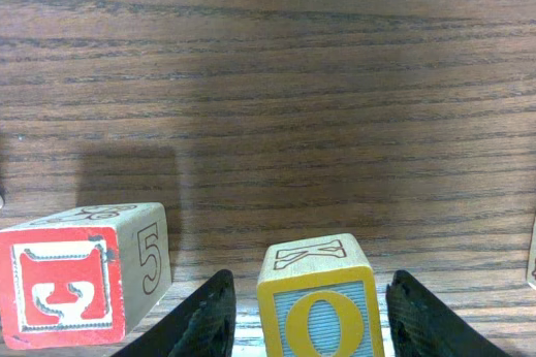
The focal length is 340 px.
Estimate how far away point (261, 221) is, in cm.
11.1
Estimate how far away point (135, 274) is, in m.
0.087
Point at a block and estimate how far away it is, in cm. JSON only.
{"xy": [319, 312], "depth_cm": 8.2}
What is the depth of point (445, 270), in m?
0.114
